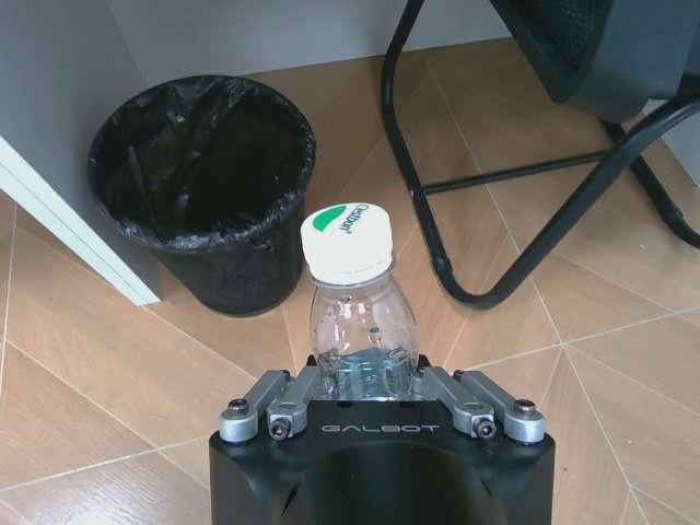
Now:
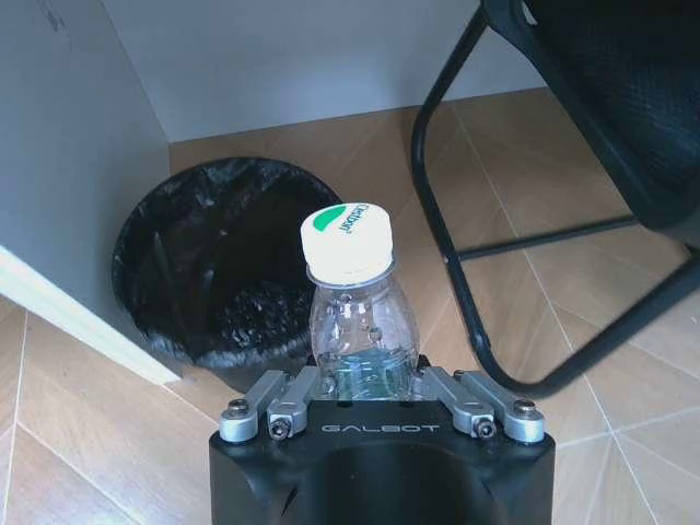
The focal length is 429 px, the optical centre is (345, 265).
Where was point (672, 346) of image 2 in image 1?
[620, 269]
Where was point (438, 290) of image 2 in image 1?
[404, 220]
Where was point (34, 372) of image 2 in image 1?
[21, 296]
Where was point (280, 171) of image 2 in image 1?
[246, 88]
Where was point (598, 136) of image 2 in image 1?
[523, 31]
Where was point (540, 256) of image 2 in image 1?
[502, 190]
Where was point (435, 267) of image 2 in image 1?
[402, 200]
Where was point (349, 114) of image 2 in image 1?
[322, 62]
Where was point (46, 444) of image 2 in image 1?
[34, 359]
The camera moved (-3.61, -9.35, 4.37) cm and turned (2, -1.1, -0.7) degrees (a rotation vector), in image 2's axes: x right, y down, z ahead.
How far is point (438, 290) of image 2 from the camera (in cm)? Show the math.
Same point in image 1: (404, 220)
Lens distortion: small
With the camera's turn undone = (404, 220) rotated by (-2, 1.1, 0.7) degrees = (413, 236)
Disparity in y = 236 - 290 = -54 px
Pixels from centre = 236 - 265 = -29 px
Depth = (focal length * move down - pixels from centre * move ahead) / disparity = (429 * (-9.35) - (-29) * 4.37) / (-54) = (-4011.15 - (-126.73)) / (-54) = -3884.42 / (-54) = 71.9 cm
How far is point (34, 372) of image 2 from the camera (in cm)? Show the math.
Same point in image 1: (21, 296)
Lens distortion: small
With the camera's turn undone = (21, 296) rotated by (-2, 1.1, 0.7) degrees = (32, 307)
Disparity in y = 307 - 372 = -65 px
Pixels from centre = 307 - 265 = 42 px
Depth = (focal length * move down - pixels from centre * move ahead) / disparity = (429 * (-9.35) - 42 * 4.37) / (-65) = (-4011.15 - 183.54) / (-65) = -4194.69 / (-65) = 64.5 cm
